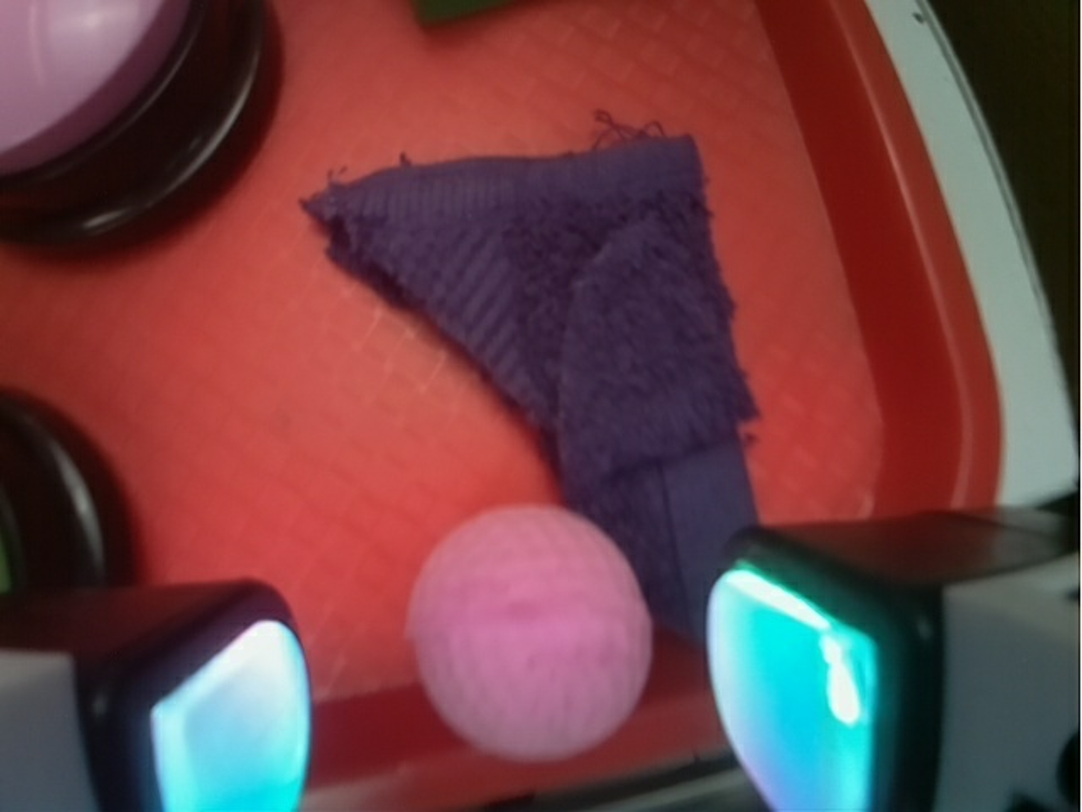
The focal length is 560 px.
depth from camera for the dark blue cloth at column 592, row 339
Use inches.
4.0 inches
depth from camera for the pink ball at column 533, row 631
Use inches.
3.1 inches
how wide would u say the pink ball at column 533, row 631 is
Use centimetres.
3.7 centimetres
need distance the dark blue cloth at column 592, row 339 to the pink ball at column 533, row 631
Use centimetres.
5.2 centimetres
